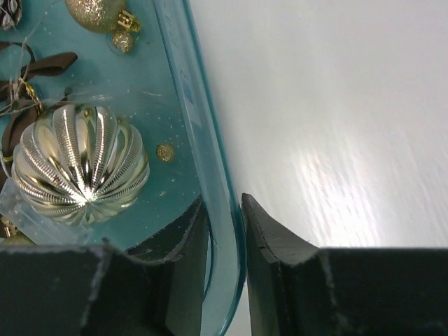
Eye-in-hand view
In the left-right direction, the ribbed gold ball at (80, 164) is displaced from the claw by 8 centimetres left.
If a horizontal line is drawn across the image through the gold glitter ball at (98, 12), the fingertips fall below it.
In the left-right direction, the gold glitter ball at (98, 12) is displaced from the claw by 9 centimetres left.
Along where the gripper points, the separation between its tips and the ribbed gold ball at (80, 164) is 2 centimetres.
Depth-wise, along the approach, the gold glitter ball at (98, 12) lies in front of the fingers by 12 centimetres.
